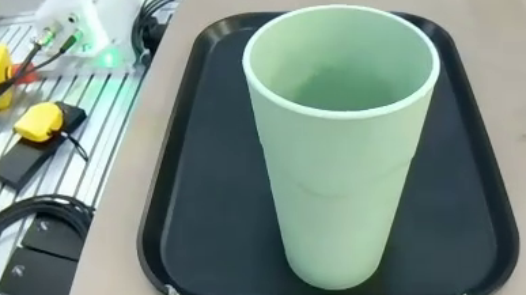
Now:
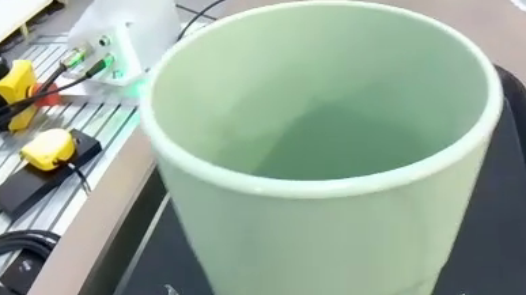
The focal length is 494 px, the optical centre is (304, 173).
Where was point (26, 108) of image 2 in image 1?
[7, 88]
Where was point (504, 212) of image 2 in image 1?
[443, 133]
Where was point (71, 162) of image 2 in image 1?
[63, 131]
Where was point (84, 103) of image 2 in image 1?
[59, 77]
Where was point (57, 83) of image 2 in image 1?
[34, 62]
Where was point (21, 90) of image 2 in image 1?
[1, 72]
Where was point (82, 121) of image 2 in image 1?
[61, 93]
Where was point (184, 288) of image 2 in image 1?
[217, 210]
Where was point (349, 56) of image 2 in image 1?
[346, 39]
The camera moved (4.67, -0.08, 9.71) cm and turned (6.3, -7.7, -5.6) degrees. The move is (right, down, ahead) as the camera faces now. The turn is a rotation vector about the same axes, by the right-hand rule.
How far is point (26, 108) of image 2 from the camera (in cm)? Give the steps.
Same point in image 1: (7, 88)
Lens distortion: too large to triangulate
Estimated depth: about 61.3 cm
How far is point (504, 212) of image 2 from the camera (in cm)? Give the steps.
Same point in image 1: (443, 133)
Lens distortion: too large to triangulate
Estimated depth: about 29.0 cm
